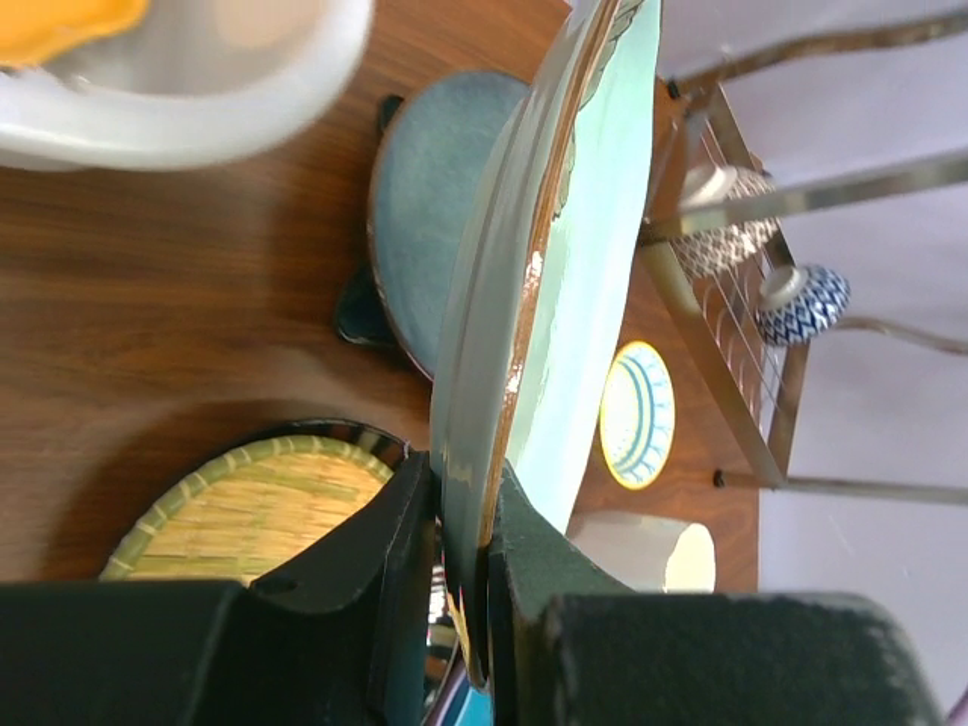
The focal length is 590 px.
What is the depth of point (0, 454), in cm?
23.9
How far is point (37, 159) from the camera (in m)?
0.146
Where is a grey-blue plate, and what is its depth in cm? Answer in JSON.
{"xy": [431, 189], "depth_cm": 35.3}
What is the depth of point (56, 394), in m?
0.252
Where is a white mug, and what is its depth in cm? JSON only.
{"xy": [648, 552], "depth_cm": 43.5}
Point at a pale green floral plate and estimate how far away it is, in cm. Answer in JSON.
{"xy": [563, 257], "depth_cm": 17.9}
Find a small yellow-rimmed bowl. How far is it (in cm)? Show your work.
Pixel: (639, 416)
Edges: (637, 341), (637, 489)
Apparent span = 489 - 341 = 148 px
Actual span ≈ 12.6 cm
Depth = focal length × actual span / apparent span = 590 × 12.6 / 148 = 50.2 cm
